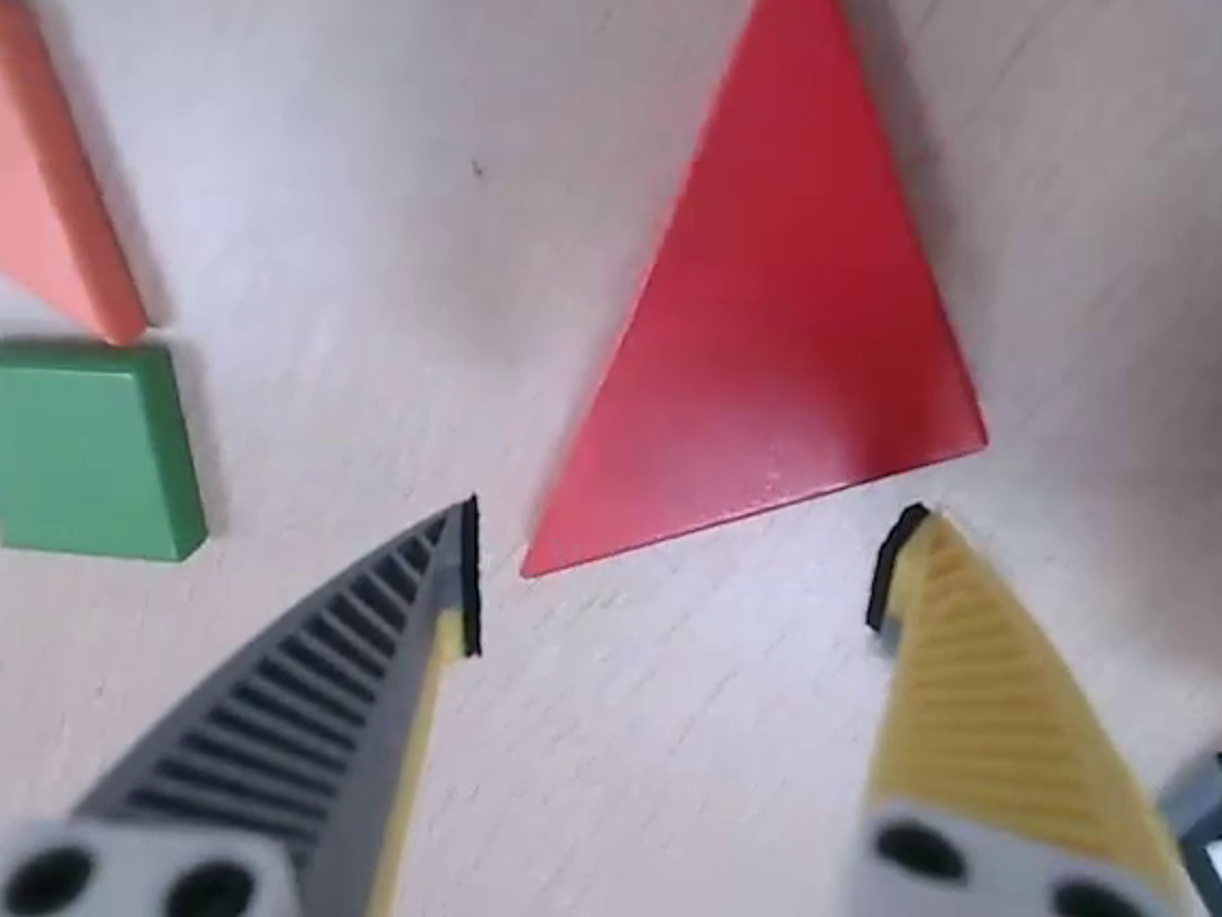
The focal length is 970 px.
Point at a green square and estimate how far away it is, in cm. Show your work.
Position in the image: (78, 449)
Edges: (55, 338), (101, 554)
Apparent size = sqrt((101 - 55)^2 + (554 - 338)^2) = 221 px
Physical size ≈ 3.7 cm
Distance = focal length * physical size / apparent size = 970 * 3.7 / 221 = 16.2 cm
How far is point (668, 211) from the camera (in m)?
0.130
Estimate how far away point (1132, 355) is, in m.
0.123
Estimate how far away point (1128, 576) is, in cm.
13.3
